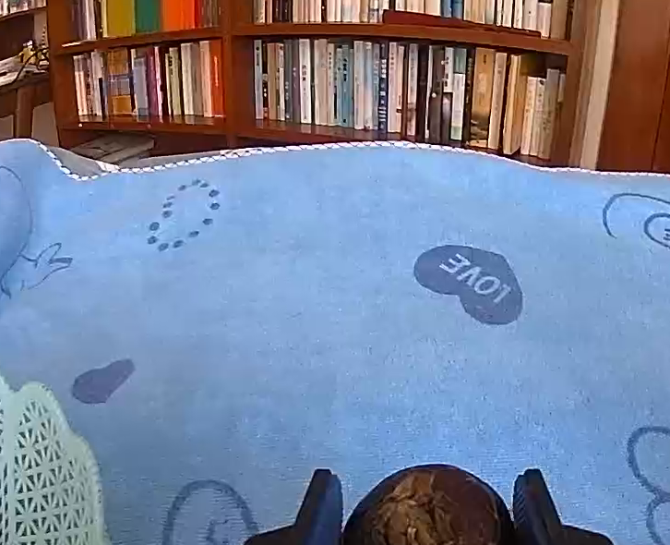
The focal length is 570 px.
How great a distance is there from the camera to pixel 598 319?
29.8cm

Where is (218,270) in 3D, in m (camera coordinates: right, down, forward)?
(-0.073, -0.002, 0.351)

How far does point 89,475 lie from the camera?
0.509ft

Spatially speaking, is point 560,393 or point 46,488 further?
point 560,393

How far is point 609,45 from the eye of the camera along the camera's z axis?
3.608 ft

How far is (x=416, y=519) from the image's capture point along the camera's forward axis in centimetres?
10.0

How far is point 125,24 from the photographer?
157.6 centimetres

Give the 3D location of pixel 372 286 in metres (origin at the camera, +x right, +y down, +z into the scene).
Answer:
(0.022, 0.008, 0.330)

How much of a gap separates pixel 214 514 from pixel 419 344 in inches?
5.35

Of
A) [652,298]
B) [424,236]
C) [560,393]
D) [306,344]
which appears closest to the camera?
[560,393]

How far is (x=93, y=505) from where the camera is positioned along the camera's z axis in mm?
150

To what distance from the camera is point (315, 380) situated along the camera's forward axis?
26.3 centimetres

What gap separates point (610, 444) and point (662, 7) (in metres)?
1.180

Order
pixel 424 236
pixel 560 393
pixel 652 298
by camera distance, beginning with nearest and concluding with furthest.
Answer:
pixel 560 393 < pixel 652 298 < pixel 424 236

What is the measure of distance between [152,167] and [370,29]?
857mm

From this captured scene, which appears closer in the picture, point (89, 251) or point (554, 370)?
point (554, 370)

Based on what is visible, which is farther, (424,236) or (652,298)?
(424,236)

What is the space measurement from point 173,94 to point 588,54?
1.114 m

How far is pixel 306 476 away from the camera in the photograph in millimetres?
214

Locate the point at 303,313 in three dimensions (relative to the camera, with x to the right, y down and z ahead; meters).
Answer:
(-0.017, 0.022, 0.309)

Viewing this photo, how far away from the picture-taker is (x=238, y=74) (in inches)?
53.85

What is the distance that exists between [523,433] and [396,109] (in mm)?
1113

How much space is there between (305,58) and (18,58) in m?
1.340
